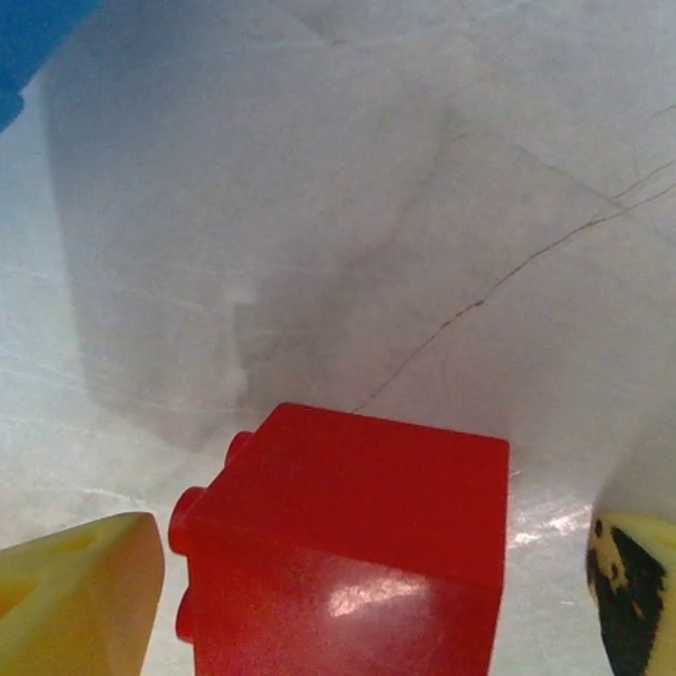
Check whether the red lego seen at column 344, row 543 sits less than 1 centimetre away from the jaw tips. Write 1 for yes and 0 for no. 0
